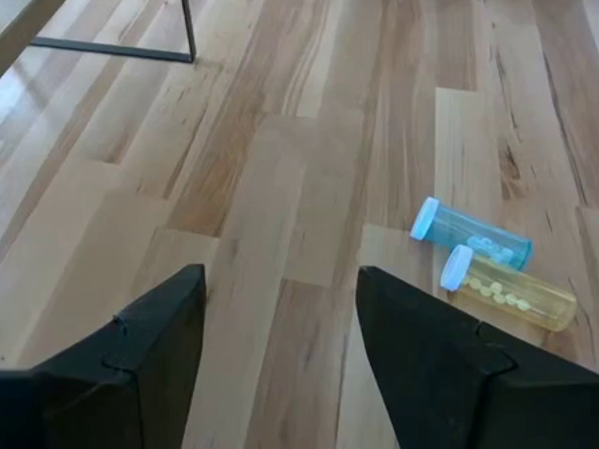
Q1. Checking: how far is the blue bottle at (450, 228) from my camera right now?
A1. ~10.1 inches.

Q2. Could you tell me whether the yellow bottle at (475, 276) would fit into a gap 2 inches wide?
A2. Yep.

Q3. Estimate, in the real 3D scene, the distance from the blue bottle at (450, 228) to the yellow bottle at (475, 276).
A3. ~1.2 inches.

